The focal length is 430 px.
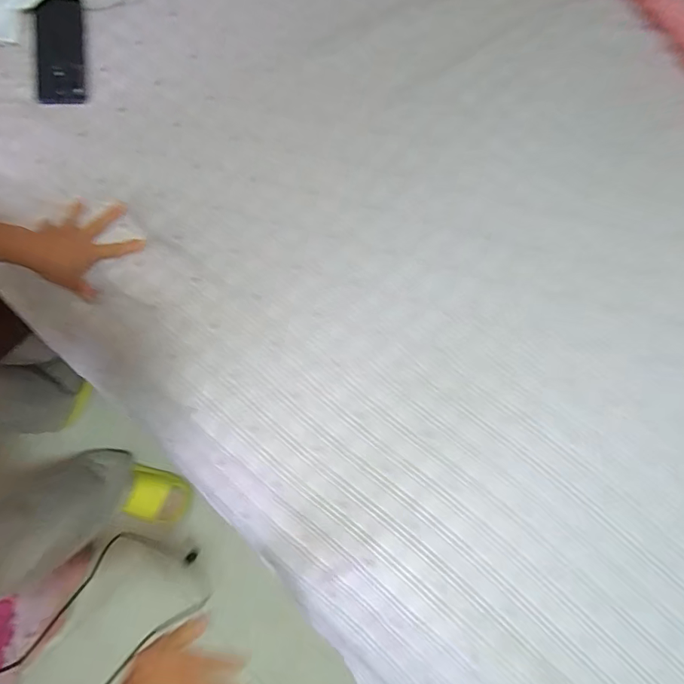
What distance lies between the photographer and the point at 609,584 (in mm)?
531

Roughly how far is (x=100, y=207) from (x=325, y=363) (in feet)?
1.291

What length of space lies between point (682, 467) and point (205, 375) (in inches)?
23.57

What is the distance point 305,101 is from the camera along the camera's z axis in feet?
2.078

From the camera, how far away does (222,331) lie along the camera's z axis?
1.854 ft

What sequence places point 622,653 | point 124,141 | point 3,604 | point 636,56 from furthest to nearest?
point 3,604 → point 636,56 → point 124,141 → point 622,653

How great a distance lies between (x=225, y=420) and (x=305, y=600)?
0.259 m

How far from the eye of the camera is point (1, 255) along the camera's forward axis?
42.7cm

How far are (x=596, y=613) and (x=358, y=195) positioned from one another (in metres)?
0.577

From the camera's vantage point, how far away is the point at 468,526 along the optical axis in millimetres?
544

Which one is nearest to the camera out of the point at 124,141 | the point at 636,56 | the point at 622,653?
the point at 622,653

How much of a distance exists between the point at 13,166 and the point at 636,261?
2.873 feet

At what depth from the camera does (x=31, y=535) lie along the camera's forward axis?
1.946 feet

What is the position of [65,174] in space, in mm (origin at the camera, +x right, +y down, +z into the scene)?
(-400, -244, 574)

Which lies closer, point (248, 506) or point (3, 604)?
point (248, 506)

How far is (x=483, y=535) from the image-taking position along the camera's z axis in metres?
0.543

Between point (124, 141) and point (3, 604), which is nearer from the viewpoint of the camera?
point (124, 141)

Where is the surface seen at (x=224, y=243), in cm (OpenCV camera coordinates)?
(-16.5, -13.9, 57.6)

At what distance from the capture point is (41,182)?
56.1cm

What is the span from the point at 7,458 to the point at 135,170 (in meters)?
0.712

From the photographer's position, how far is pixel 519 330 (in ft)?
1.936

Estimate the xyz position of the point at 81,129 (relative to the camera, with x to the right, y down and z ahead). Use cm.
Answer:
(-38.9, -31.7, 59.0)

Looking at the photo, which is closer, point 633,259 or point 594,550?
point 594,550
